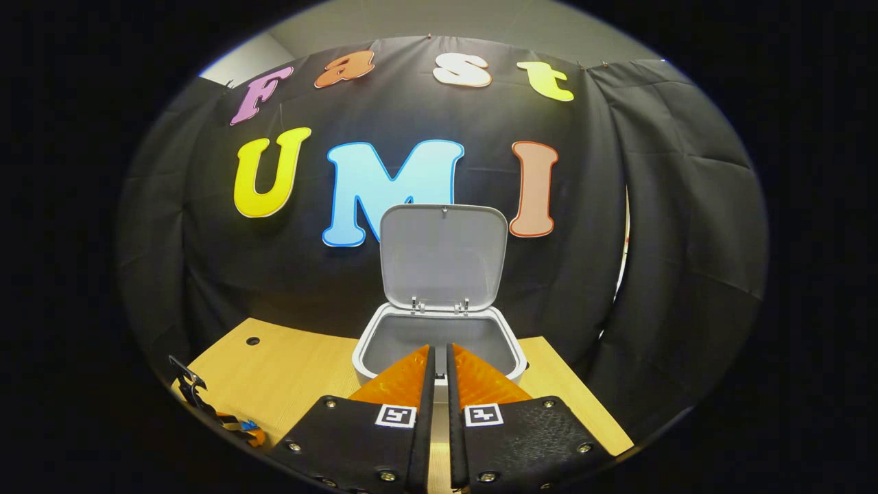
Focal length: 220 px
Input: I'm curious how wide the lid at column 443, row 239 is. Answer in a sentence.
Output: The real-world width of the lid at column 443, row 239 is close to 19.7 cm.
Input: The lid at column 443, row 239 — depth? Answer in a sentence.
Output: In this image, the depth of the lid at column 443, row 239 is roughly 32.9 cm.
